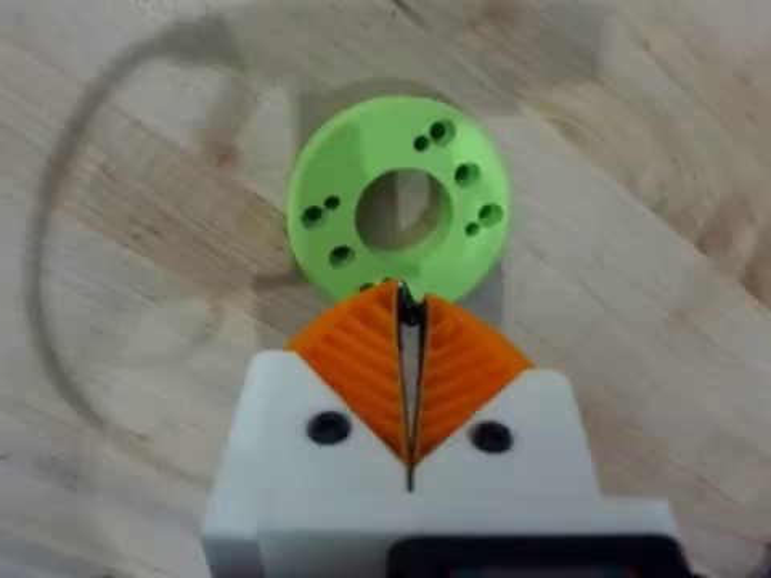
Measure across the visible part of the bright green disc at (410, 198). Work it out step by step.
True size ≈ 8.4 cm
Opposite edges: (289, 198), (508, 198)
Size in pixels = 508 - 289 = 219 px
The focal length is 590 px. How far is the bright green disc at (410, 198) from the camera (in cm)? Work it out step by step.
Depth = focal length × true size / size in pixels = 590 × 8.4 / 219 = 22.6 cm
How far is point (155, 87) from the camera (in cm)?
21.2
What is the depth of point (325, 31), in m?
0.21
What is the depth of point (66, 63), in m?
0.20
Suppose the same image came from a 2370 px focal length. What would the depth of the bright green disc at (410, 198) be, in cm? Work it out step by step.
Depth = focal length × true size / size in pixels = 2370 × 8.4 / 219 = 90.9 cm
